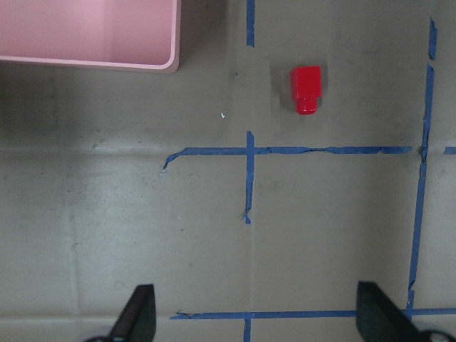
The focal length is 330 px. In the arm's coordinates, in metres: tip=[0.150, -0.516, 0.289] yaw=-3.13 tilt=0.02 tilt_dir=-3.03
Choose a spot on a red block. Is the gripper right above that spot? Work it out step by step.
Red block: pixel (306, 90)
Spot straight below the gripper: (235, 193)
Error right in the picture ≈ 0.089 m
Error up in the picture ≈ 0.134 m
Picture right, in the arm's axes = (cos(yaw), sin(yaw)) = (cos(-3.13), sin(-3.13)) = (-1.000, -0.012)
Picture up, in the arm's axes = (-sin(yaw), cos(yaw)) = (0.012, -1.000)
Move = error right × picture right + error up × picture up = 0.089 × (-1.000, -0.012) + 0.134 × (0.012, -1.000) = (-0.087, -0.135) m
Target = tip + move = (0.150, -0.516) + (-0.087, -0.135) = (0.063, -0.651) m
Distance to move = √((-0.087)² + (-0.135)²) = 0.161 m
Lined up (within 0.02 m)? 0.161 ≥ 0.02, so no
